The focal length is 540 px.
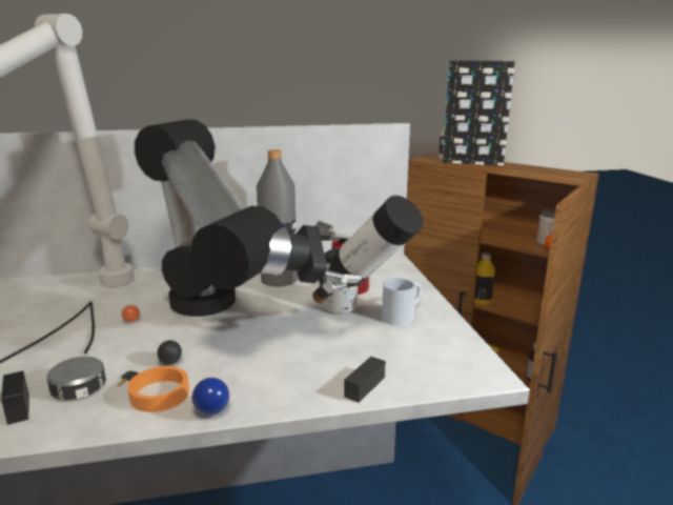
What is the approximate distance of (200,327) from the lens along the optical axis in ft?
3.557

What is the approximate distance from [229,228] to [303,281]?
7.06 inches

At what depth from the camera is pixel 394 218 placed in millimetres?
880

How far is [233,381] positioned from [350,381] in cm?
20.3

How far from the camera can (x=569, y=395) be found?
2113 millimetres

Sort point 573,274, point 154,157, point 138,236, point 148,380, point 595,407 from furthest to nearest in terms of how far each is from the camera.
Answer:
point 595,407 → point 573,274 → point 138,236 → point 154,157 → point 148,380

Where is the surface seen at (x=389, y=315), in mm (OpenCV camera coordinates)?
(107, 126, 1091)

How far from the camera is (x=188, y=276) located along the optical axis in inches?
43.47

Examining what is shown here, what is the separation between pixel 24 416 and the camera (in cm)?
80.7

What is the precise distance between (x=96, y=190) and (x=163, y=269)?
0.817 feet

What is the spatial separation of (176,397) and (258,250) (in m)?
0.260

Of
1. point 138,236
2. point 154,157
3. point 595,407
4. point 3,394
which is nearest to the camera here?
point 3,394

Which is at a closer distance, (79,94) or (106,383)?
(106,383)

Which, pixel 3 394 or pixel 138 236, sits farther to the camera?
pixel 138 236

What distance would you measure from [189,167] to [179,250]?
7.76 inches

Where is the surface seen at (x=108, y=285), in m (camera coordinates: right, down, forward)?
(-0.530, 0.077, 1.266)

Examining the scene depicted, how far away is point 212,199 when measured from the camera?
2.979 feet

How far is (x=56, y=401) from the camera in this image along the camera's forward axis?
0.856 m

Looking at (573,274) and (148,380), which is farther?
(573,274)

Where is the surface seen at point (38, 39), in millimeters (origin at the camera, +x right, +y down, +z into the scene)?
(-557, -398, 1014)

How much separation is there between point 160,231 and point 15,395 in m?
0.622

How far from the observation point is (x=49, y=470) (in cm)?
152.2

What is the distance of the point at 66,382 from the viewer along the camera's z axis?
844mm
